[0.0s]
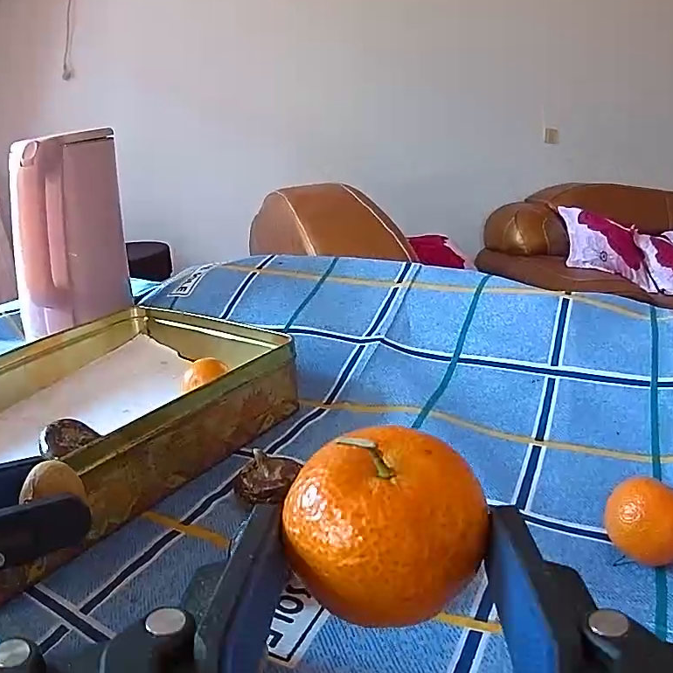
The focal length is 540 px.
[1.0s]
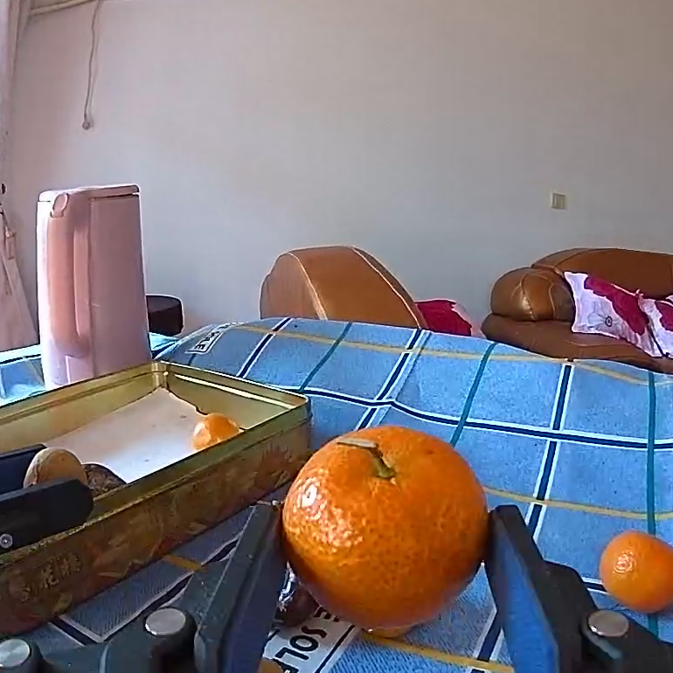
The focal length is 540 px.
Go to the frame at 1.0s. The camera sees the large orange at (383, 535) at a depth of 9.9 centimeters.
